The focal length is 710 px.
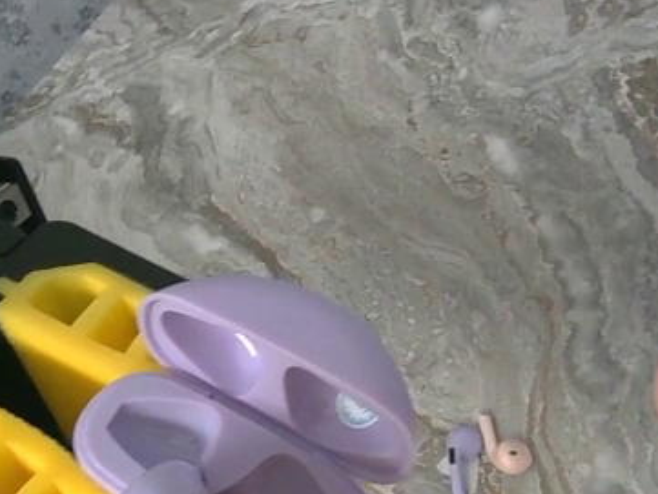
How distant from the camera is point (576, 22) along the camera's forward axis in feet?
1.439

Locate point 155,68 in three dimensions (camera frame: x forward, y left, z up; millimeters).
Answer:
(589, 143, 147)

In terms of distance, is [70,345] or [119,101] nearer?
[70,345]

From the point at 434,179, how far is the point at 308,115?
11.3 centimetres

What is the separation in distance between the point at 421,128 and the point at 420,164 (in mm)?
28

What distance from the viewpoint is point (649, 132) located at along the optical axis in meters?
0.382

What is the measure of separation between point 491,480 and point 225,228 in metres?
0.235

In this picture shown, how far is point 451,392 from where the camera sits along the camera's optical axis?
1.149 feet

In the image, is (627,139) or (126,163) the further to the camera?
(126,163)

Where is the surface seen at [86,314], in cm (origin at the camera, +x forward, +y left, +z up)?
(12.5, 4.3, -1.2)

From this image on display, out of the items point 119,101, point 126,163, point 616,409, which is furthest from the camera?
point 119,101

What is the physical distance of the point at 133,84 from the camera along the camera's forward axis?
0.589 metres

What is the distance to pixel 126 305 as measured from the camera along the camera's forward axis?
128 millimetres

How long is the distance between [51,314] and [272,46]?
0.446m

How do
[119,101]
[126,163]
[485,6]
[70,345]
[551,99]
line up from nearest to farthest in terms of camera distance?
1. [70,345]
2. [551,99]
3. [485,6]
4. [126,163]
5. [119,101]

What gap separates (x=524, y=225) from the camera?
1.253 ft

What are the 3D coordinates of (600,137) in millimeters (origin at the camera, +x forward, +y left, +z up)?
(392, -147, 59)

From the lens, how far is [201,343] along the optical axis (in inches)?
4.31

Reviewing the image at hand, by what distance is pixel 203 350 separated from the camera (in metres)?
0.110

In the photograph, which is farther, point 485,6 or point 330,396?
point 485,6

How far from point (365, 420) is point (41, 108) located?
0.606m

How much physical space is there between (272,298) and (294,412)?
1.8 cm

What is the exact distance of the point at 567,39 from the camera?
0.435m
